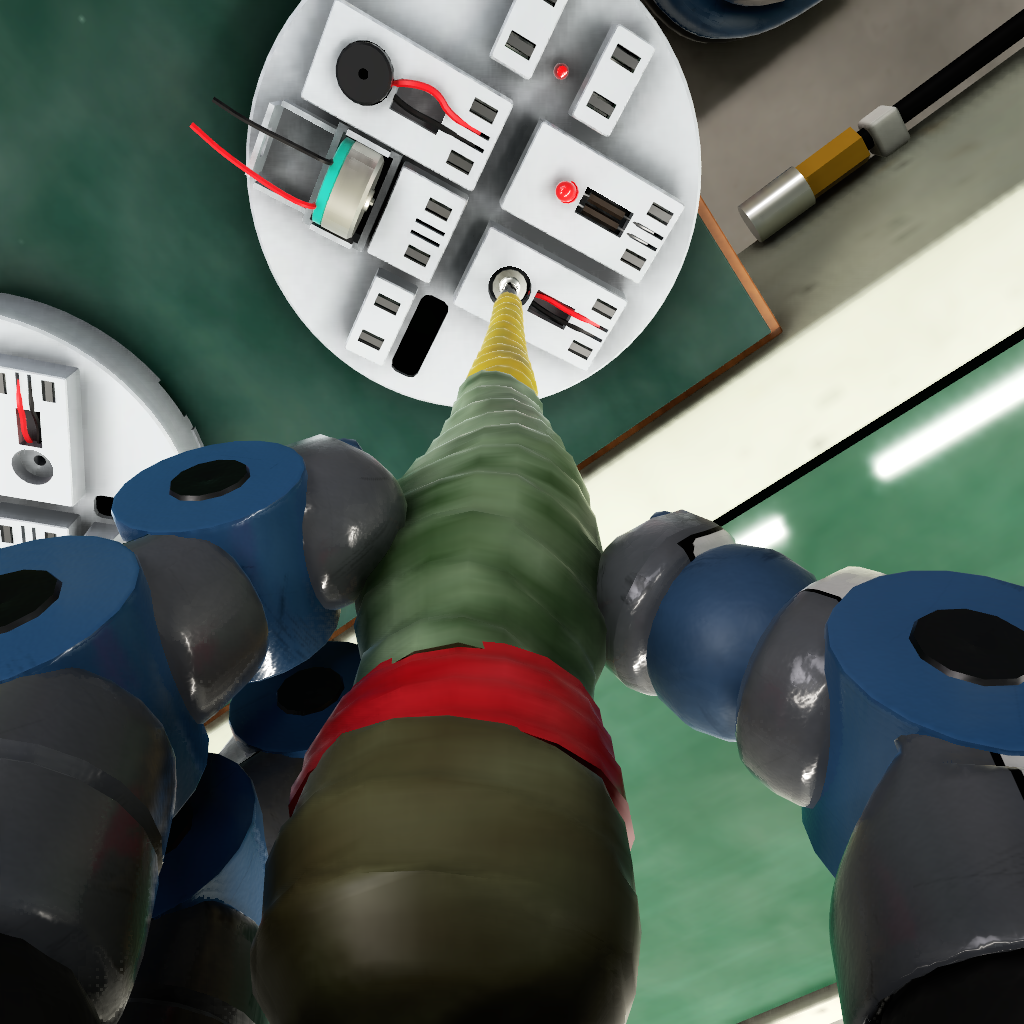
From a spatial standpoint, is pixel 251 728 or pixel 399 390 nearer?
pixel 251 728

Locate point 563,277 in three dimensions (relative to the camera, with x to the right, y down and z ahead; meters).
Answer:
(0.015, -0.068, 0.230)

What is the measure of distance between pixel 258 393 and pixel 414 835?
23.8 centimetres

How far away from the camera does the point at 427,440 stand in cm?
28.3

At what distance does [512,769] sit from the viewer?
6.3 centimetres

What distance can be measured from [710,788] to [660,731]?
0.046 m

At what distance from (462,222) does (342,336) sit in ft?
0.166

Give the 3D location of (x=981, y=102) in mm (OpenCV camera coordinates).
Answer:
(176, -153, 299)

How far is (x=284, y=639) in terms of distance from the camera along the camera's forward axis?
0.092 metres

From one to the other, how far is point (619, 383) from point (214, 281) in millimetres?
136

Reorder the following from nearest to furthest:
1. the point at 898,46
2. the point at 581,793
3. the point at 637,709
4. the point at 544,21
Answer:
the point at 581,793 → the point at 544,21 → the point at 637,709 → the point at 898,46

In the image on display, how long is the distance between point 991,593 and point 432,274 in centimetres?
18.0

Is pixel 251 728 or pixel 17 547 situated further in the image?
pixel 251 728

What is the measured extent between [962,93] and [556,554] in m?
0.325

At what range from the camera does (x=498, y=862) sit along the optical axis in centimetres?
5.7

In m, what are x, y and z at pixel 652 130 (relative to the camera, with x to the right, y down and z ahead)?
(0.039, -0.105, 0.220)

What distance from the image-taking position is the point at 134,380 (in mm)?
257

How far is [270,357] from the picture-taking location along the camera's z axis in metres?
0.266

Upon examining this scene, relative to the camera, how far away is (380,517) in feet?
0.309

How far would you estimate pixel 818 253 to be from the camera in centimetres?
29.7

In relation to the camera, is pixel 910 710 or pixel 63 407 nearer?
pixel 910 710

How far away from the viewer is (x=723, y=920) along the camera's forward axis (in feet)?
1.407

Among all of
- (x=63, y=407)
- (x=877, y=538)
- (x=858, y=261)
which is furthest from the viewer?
(x=877, y=538)
